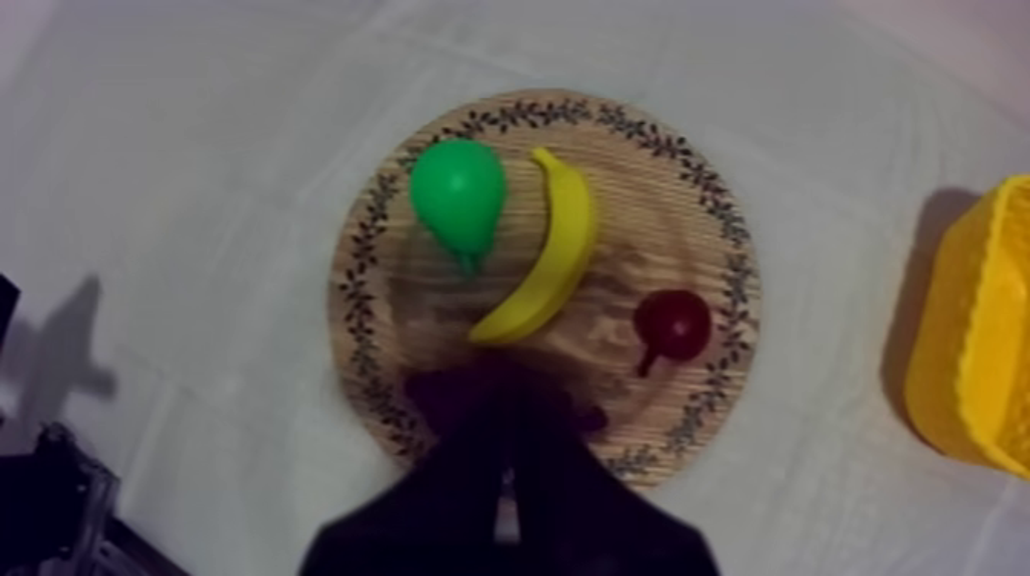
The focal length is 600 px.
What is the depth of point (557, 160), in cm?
41.9
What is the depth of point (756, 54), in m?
0.451
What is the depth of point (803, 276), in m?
0.419
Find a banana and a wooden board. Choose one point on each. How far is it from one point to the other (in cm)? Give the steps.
Banana: at (538, 299), depth ≈ 38.3 cm
Wooden board: at (673, 241), depth ≈ 41.9 cm
Difference across the image ≈ 10.5 cm
Depth difference = 41.9 - 38.3 = 3.6 cm
Straight-line distance = √(difference across the image² + depth difference²) = √(10.5² + 3.6²) = 11.1 cm
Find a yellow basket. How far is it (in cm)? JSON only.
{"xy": [967, 385], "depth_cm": 29.9}
